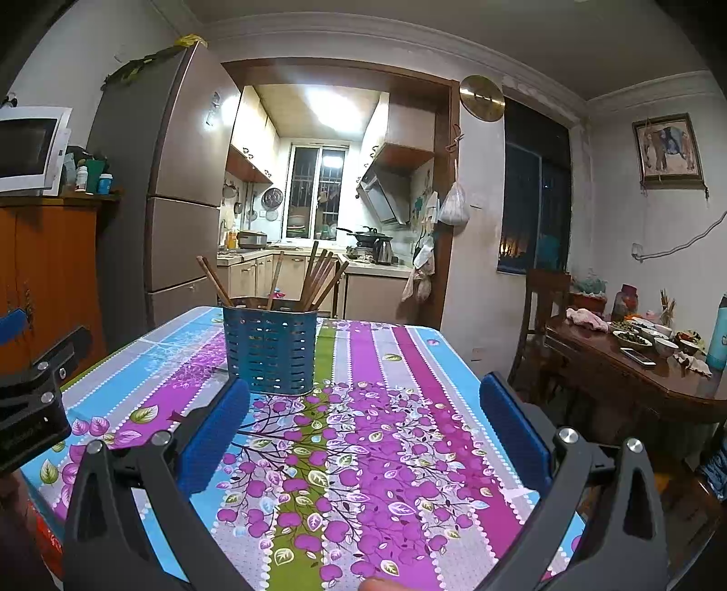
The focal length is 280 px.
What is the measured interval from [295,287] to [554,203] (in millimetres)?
2858

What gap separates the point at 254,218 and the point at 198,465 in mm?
3801

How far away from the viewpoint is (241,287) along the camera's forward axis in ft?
6.653

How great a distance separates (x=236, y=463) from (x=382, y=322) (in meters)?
1.718

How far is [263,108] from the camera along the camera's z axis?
7.368 ft

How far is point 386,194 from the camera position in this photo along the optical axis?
238.0cm

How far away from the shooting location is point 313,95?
208.7 centimetres

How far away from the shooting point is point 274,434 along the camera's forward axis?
326 mm

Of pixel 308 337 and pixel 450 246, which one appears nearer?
pixel 308 337

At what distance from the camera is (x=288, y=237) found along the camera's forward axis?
142.81 inches

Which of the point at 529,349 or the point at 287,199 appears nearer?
the point at 529,349

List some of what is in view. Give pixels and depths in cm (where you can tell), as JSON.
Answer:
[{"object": "dark wooden table", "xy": [636, 378]}, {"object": "chair", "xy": [545, 314]}, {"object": "chopsticks", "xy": [318, 277], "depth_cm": 44.1}]

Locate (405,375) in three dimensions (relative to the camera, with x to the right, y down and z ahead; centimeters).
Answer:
(7.9, 14.7, 53.7)

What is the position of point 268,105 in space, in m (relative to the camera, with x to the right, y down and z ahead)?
(-0.998, -2.023, 2.234)

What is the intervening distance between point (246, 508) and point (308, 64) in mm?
1983

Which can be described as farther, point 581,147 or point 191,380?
point 581,147

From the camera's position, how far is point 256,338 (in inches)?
15.53

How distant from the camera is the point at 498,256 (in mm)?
1661
